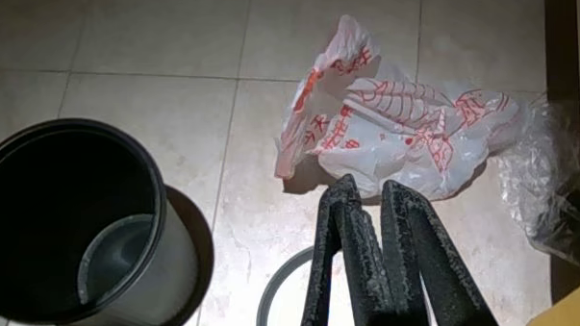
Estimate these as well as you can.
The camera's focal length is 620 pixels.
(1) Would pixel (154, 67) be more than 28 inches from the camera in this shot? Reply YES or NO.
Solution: YES
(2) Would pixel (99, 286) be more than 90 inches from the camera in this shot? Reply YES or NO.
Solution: NO
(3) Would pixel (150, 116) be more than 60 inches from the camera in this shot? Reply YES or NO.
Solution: NO
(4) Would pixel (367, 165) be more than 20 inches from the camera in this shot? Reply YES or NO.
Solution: YES
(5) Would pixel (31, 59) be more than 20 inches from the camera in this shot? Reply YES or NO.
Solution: YES
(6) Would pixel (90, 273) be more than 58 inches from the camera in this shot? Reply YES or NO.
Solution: NO
